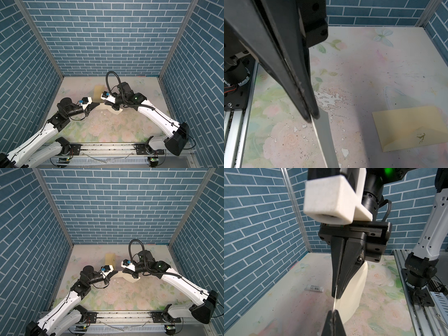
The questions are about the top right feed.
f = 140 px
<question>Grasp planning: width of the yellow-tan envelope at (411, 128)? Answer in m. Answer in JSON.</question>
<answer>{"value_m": 0.112}</answer>
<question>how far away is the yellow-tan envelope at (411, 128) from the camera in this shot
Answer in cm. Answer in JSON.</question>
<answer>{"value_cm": 41.3}</answer>
